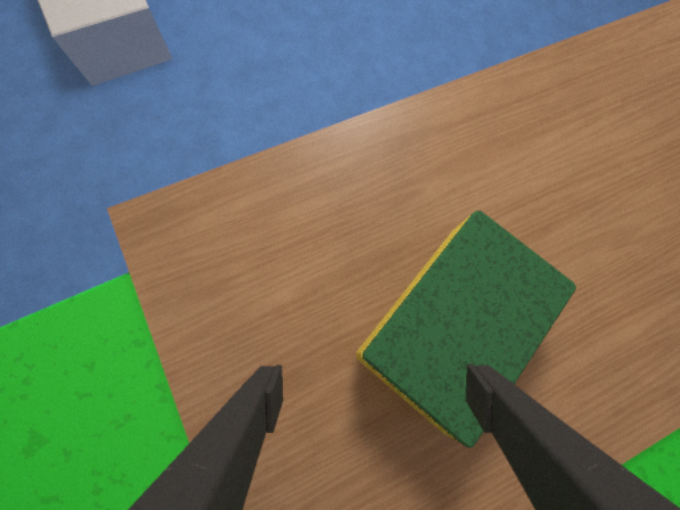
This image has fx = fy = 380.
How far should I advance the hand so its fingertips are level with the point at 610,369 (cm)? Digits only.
6.2
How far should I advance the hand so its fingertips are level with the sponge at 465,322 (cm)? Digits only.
3.4
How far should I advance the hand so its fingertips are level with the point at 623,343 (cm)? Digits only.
6.8
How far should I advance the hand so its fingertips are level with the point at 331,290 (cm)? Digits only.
6.5
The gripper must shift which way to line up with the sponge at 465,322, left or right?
right
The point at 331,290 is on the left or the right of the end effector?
left
